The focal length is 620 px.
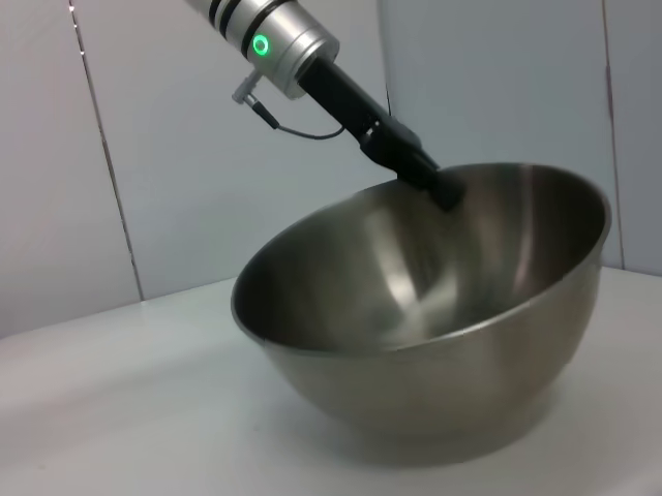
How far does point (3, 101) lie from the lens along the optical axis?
2.400 ft

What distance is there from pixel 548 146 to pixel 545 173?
0.309 m

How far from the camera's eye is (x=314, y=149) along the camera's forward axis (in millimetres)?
901

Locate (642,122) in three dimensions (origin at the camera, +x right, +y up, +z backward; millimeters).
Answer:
(280, 117, -582)

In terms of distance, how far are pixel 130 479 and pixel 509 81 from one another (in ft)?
1.868

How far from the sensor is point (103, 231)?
2.629 ft

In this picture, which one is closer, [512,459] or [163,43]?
[512,459]

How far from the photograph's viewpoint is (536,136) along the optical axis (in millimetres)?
705

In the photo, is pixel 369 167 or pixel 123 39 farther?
pixel 369 167

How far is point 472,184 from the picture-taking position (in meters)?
0.445

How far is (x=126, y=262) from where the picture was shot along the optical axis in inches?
32.24

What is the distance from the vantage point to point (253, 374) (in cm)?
52.7

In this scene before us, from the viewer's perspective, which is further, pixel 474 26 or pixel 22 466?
pixel 474 26

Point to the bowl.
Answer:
[434, 311]

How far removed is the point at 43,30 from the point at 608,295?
2.233ft

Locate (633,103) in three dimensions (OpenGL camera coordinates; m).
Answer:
(0.273, 0.135, -0.585)

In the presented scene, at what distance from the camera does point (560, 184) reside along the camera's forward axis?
1.302 ft

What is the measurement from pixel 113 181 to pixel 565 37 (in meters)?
0.551
